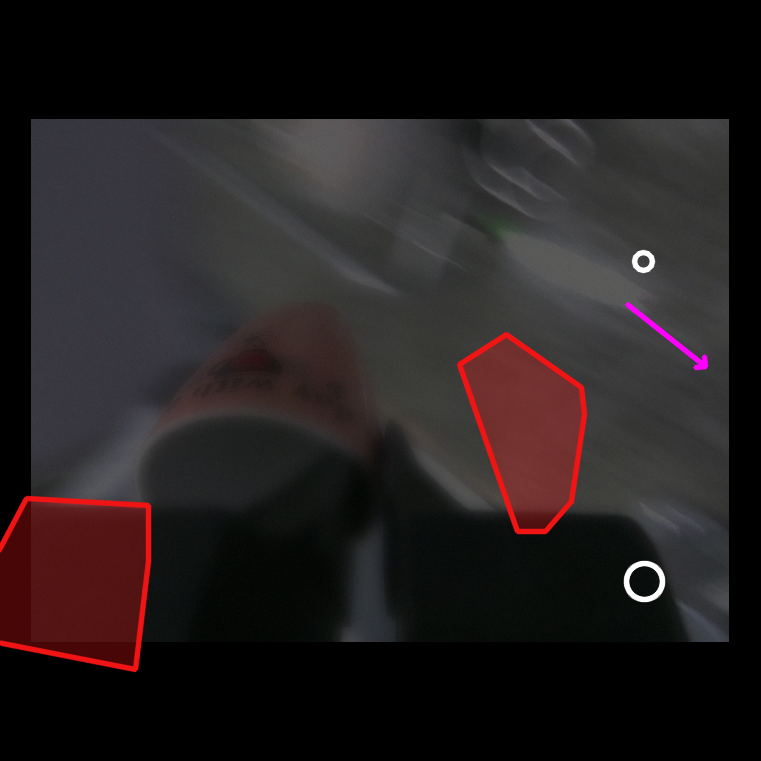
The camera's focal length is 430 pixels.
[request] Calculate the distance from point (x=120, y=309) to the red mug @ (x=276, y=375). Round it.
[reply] About 68 centimetres, straight-line.
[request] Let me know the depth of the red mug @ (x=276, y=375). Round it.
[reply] That's 11 centimetres.
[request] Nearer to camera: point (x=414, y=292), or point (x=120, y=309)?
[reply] Point (x=414, y=292).
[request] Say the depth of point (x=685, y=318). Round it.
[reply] Around 26 centimetres.
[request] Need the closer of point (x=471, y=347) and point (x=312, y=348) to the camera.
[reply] Point (x=312, y=348), it seems.
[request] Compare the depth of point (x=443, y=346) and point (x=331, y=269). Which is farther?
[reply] point (x=331, y=269)
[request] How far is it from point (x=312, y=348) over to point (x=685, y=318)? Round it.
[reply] That's roughly 24 centimetres.
